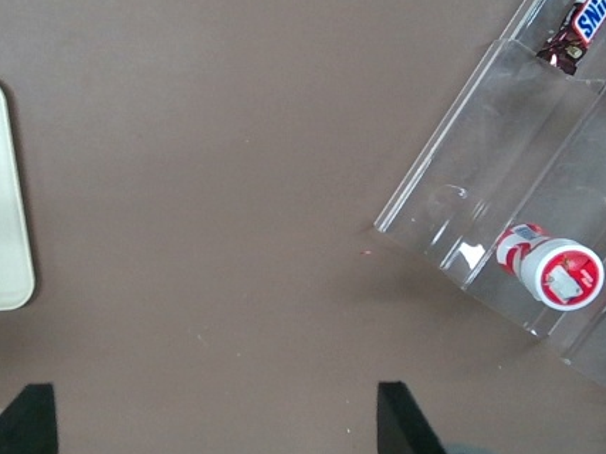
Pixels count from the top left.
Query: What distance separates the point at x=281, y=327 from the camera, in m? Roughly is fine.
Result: Close to 0.63 meters.
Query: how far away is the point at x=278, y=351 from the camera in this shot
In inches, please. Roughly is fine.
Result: 25 inches, roughly.
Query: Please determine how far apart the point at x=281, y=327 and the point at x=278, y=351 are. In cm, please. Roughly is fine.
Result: 3 centimeters
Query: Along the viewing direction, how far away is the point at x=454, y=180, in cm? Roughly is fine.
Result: Estimated at 60 centimeters.
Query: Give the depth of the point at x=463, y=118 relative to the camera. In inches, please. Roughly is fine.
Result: 23 inches, roughly.
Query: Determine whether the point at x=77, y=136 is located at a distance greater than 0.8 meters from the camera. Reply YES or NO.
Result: NO
